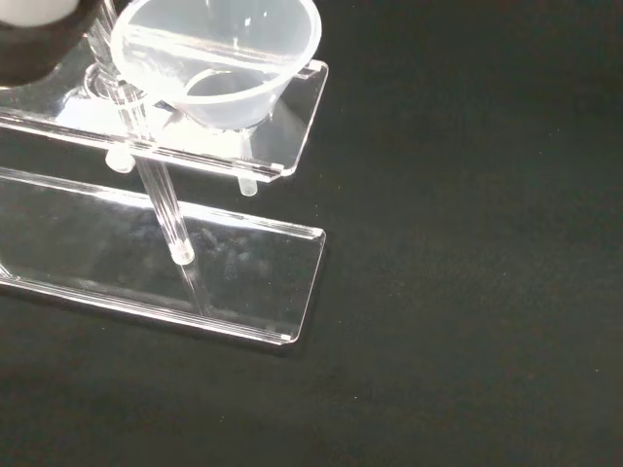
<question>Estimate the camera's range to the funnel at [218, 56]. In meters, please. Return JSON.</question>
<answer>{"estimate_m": 0.297}</answer>
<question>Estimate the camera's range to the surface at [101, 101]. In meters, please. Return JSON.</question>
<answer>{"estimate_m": 0.293}</answer>
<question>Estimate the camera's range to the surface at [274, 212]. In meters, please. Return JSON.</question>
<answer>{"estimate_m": 0.474}</answer>
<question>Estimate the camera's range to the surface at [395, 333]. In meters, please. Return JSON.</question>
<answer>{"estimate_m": 0.415}</answer>
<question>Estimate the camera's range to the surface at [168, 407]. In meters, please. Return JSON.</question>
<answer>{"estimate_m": 0.388}</answer>
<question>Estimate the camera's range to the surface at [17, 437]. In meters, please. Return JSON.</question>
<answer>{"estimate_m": 0.379}</answer>
